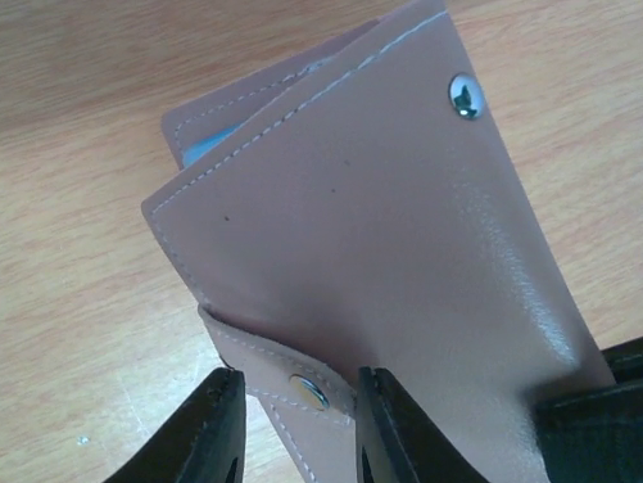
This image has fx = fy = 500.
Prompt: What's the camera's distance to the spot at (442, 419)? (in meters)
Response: 0.10

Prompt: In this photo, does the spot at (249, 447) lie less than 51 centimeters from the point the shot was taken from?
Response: yes

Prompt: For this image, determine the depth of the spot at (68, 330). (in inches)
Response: 7

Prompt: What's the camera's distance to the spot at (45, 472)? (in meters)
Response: 0.19

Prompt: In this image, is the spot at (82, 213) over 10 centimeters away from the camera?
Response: yes

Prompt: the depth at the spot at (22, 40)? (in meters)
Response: 0.15

